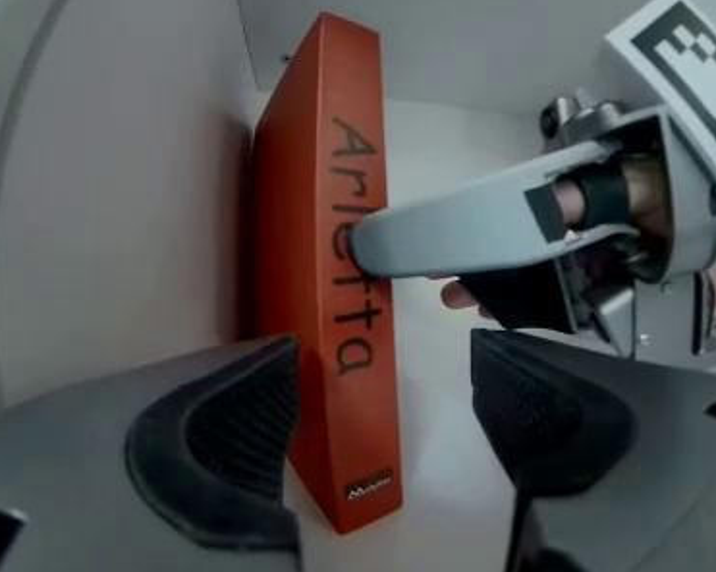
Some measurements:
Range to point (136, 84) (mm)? 68
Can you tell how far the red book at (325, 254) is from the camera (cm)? 12.7
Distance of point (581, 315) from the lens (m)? 0.140
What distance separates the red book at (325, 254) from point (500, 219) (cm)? 7.4
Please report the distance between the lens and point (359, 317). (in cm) 13.5
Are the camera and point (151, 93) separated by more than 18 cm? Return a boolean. False
